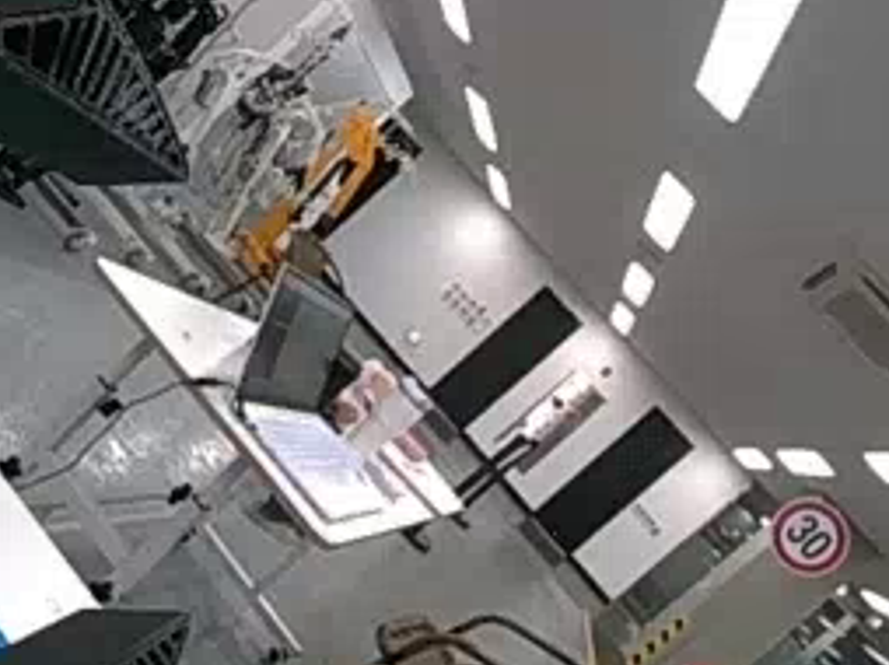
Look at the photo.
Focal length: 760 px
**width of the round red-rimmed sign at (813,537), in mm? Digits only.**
486

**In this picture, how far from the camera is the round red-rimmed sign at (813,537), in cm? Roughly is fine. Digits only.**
456

